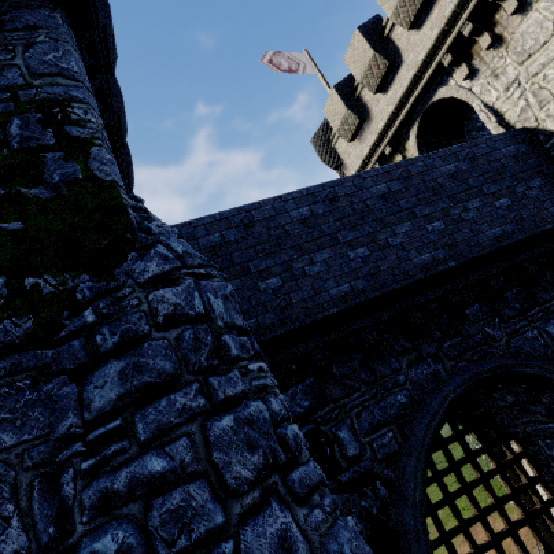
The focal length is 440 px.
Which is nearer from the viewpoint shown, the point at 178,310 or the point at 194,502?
the point at 194,502

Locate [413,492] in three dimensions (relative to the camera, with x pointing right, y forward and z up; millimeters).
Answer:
(2064, 7335, -3239)

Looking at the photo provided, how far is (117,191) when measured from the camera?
5016 mm

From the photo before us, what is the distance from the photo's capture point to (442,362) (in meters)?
8.52

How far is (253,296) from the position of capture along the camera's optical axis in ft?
25.3

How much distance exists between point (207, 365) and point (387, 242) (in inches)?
214

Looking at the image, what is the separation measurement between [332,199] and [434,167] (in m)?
2.66

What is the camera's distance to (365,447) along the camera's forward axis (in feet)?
25.2

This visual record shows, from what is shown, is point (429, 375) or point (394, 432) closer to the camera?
point (394, 432)

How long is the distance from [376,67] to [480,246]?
7645mm

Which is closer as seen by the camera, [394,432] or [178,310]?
[178,310]

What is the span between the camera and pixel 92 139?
16.9 ft

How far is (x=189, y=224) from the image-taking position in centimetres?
800

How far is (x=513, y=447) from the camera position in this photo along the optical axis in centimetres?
1176

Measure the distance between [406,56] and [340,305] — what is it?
359 inches

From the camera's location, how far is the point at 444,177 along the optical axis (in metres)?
9.67

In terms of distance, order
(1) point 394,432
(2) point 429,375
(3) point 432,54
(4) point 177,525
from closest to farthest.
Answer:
(4) point 177,525, (1) point 394,432, (2) point 429,375, (3) point 432,54

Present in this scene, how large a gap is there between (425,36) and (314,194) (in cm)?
696

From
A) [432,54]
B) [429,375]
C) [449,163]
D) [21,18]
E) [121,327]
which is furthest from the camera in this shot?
[432,54]

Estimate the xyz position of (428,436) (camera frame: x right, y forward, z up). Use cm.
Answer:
(245, 771, -254)

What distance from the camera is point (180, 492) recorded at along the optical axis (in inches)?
145

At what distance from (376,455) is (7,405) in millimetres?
5726

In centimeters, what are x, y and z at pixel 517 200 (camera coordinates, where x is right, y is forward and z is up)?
(528, 981, 173)
